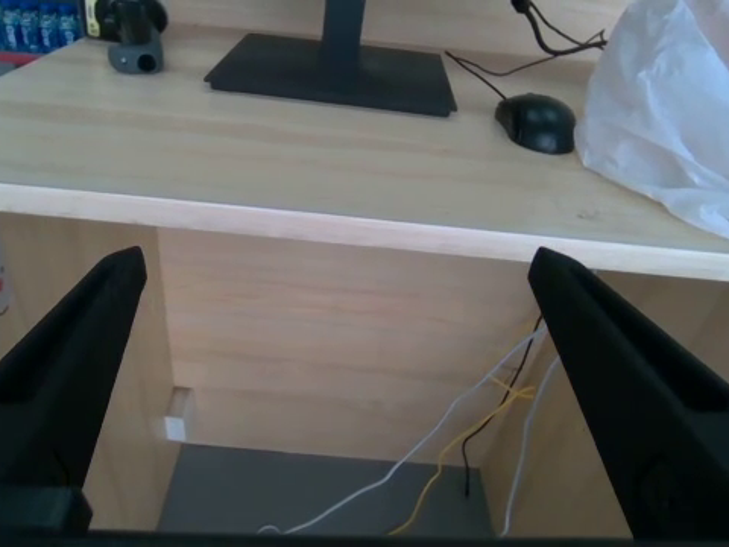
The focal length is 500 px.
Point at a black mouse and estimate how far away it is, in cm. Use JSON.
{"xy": [536, 119], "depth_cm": 38.5}
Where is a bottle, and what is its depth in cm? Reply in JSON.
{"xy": [47, 32], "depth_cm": 123.3}
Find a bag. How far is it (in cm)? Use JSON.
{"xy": [685, 123], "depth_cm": 30.8}
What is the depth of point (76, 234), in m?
0.552
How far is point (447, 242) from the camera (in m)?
0.286
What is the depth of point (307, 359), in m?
0.966
